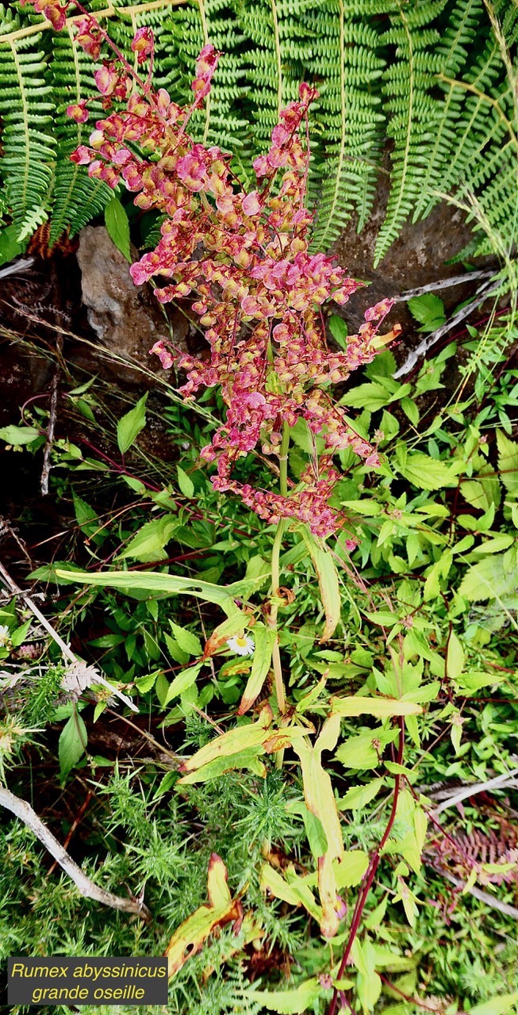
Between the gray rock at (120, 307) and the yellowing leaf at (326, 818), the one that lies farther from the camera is the gray rock.
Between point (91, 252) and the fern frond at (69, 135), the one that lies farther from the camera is point (91, 252).
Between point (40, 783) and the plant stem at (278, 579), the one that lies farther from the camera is point (40, 783).
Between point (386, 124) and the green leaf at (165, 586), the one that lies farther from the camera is point (386, 124).
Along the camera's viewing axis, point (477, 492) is 85.5 centimeters out.
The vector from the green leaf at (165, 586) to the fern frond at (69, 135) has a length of 43.7 centimeters.
